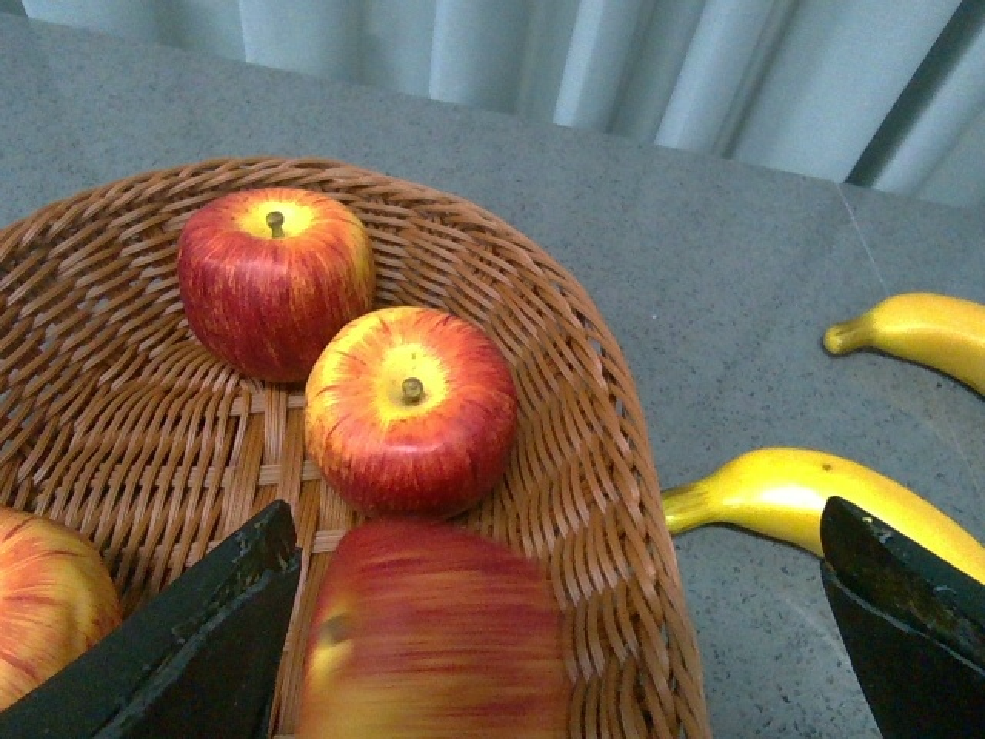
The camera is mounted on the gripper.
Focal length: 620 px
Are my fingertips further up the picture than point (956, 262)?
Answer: No.
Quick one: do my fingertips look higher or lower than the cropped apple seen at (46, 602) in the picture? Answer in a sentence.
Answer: In the picture, the fingertips appear higher than the cropped apple seen at (46, 602).
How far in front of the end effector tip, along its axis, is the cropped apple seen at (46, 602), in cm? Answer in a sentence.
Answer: The approach-axis offset between the TCP and the cropped apple seen at (46, 602) is 1.5cm.
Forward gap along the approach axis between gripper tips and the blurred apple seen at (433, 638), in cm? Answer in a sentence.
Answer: The approach-axis offset between the TCP and the blurred apple seen at (433, 638) is 2.1cm.
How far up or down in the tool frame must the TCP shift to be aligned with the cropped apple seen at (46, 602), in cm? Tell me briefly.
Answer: The gripper should go 4.1cm down.
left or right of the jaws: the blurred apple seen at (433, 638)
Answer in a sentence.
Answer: Measured against the claw, the blurred apple seen at (433, 638) lies left.
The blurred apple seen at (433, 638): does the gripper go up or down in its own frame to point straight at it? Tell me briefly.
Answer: It's down in the gripper's frame.
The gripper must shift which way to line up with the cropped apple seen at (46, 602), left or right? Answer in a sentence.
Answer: The side of the gripper that the cropped apple seen at (46, 602) is on is the left.
